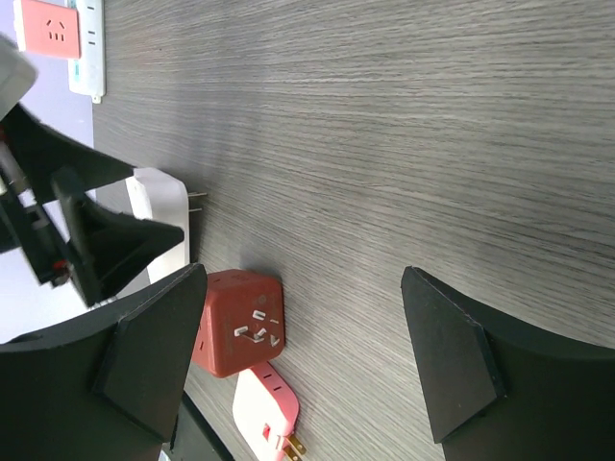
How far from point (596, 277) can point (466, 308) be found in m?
0.067

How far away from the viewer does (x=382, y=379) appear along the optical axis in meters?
0.205

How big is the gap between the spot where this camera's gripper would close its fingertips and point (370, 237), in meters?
0.065

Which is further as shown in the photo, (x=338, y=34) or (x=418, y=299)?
(x=338, y=34)

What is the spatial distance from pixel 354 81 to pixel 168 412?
0.173 metres

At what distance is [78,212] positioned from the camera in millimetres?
199

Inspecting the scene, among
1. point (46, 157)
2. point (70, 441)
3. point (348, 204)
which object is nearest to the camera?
point (70, 441)

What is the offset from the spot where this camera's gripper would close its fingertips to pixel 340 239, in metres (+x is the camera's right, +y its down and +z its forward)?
(0.021, -0.012, 0.069)

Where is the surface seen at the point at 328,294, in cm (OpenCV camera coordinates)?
(1.2, 3.9, 23.0)

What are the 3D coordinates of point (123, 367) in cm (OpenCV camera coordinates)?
(-4.2, 3.1, 8.5)

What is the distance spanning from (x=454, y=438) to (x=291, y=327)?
0.567 feet

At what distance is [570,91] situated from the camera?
129 millimetres

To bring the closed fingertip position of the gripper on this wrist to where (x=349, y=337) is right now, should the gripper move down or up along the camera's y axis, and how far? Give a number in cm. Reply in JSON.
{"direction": "down", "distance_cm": 4.5}

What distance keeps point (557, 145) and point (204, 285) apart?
141mm

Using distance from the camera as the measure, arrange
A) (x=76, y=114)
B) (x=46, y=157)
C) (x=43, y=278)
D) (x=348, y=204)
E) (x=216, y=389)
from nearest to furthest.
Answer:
(x=348, y=204), (x=43, y=278), (x=46, y=157), (x=216, y=389), (x=76, y=114)

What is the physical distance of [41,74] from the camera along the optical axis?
570mm

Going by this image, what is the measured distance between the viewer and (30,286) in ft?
2.154

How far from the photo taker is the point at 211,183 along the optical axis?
32.9cm

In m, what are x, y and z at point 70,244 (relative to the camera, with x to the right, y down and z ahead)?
(-0.143, 0.009, 0.224)

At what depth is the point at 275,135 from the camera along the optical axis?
0.255m

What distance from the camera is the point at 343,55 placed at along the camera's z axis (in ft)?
0.667

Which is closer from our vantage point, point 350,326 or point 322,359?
point 350,326

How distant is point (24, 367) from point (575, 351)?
91 millimetres

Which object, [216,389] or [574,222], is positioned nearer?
[574,222]

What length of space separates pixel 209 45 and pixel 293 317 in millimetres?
231

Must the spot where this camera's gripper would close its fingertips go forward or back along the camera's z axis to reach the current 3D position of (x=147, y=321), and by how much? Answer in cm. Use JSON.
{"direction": "back", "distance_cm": 5.2}

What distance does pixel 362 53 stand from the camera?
7.63 inches
